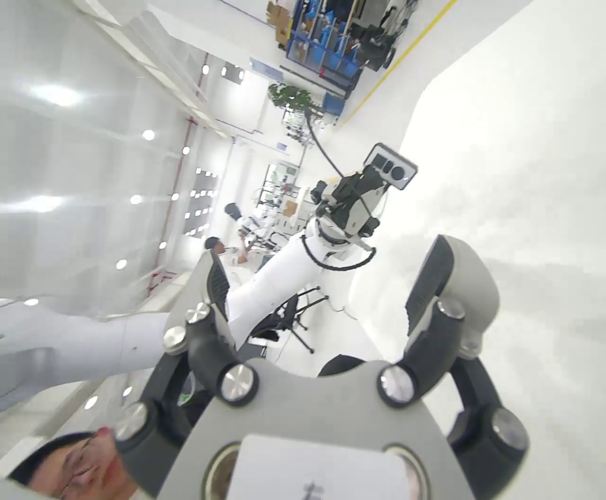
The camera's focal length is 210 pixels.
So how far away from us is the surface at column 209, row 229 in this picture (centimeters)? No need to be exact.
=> 643 cm
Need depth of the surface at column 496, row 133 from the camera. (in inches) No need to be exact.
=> 12 in
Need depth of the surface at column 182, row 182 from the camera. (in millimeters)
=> 6023 mm
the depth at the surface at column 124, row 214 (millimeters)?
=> 4689 mm
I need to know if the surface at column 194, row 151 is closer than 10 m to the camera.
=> yes
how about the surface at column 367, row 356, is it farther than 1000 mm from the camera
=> yes
